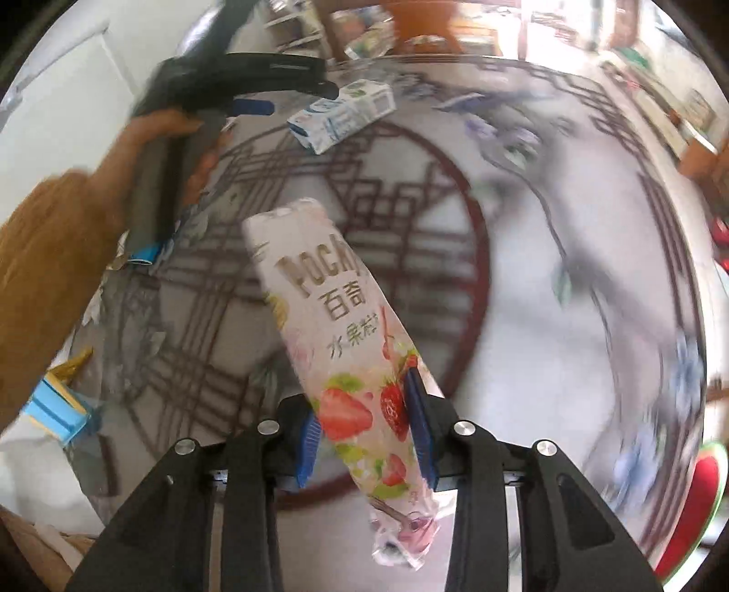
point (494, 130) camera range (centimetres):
22
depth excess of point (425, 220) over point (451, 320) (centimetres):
3
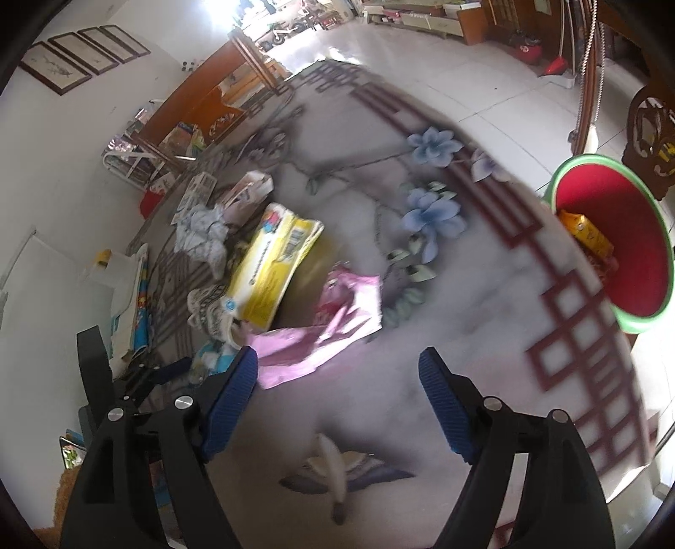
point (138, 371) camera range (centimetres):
24
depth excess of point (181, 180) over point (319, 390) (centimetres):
36
